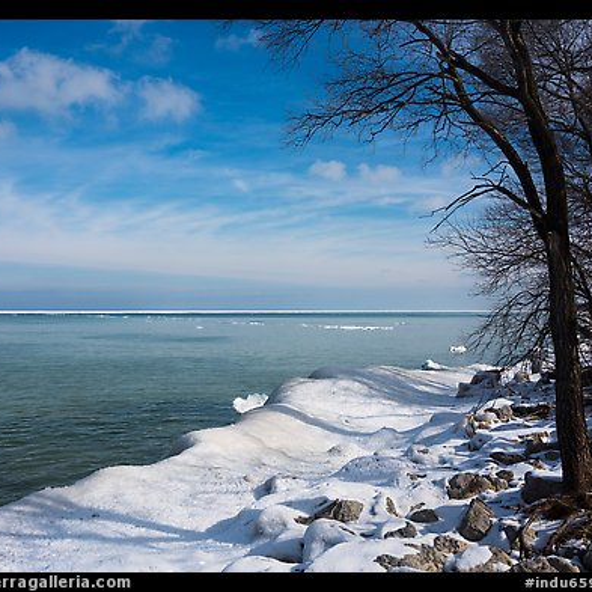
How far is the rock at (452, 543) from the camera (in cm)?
427.0
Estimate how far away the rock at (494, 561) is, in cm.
390.2
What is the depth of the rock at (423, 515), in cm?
503.9
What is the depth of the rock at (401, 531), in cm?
460.5
